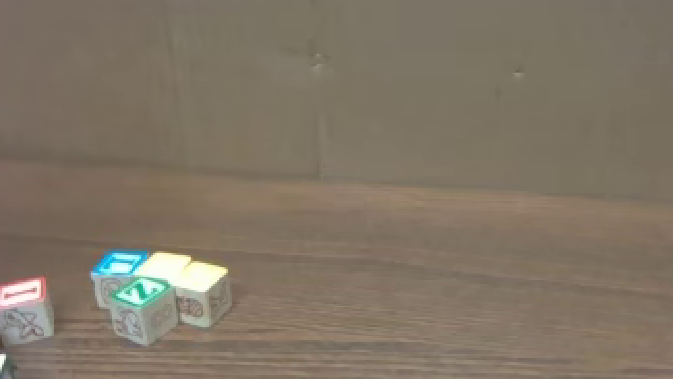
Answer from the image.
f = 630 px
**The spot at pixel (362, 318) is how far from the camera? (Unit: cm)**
about 43.2 cm

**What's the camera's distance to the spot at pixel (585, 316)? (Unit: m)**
about 0.421 m

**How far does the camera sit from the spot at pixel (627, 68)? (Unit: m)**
about 0.533 m

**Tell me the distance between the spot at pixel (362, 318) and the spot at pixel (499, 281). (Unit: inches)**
about 4.4 in

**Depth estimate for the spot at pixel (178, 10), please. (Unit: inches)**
about 24.4 in

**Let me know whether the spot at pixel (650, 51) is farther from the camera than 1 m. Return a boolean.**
false

